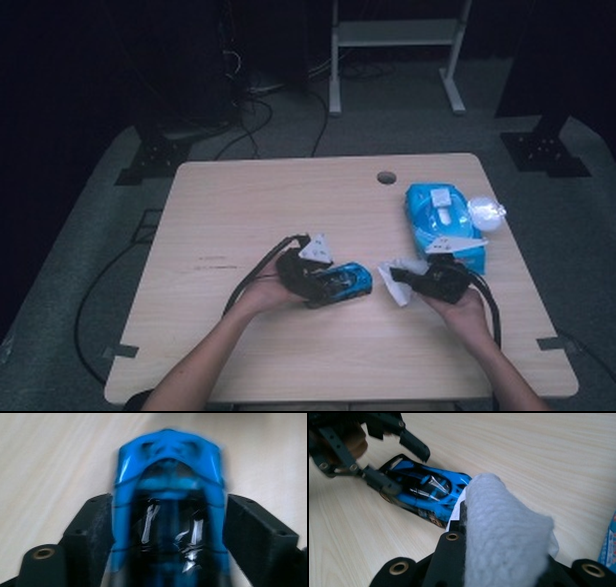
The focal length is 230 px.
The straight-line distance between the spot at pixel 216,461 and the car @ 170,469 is 28 millimeters.
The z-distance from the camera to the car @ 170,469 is 135 millimeters.
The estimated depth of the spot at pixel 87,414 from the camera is 190 millimeters.
